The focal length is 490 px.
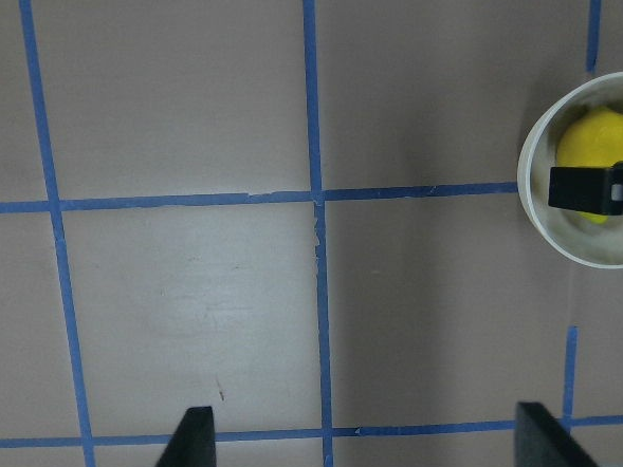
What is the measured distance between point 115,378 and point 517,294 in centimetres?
39.7

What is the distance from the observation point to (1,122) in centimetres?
43.8

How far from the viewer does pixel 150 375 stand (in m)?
0.482

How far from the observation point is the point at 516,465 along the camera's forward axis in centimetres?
14.3

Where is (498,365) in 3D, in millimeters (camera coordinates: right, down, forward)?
(183, 129, 475)

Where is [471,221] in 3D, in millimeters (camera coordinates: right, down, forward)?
(147, -11, 448)

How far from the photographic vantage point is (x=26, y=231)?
457 mm

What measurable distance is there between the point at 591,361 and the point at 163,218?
43.4 cm

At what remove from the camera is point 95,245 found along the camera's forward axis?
458 mm

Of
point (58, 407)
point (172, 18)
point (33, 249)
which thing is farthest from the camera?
point (58, 407)

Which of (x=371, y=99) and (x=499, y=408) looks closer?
(x=371, y=99)

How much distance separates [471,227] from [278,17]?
25.2 cm

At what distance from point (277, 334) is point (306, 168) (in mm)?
161

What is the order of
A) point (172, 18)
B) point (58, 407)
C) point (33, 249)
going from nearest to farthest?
point (172, 18) → point (33, 249) → point (58, 407)

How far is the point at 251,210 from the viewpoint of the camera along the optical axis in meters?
0.450

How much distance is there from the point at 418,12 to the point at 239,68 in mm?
160

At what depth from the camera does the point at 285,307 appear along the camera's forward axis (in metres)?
0.467

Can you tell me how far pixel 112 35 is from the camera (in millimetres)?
424

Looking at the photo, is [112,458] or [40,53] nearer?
[40,53]

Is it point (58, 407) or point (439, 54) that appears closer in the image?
point (439, 54)

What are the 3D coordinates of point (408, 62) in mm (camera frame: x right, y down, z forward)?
(84, -148, 423)

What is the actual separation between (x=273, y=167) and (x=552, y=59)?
26.1 cm

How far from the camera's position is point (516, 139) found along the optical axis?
17.12 inches
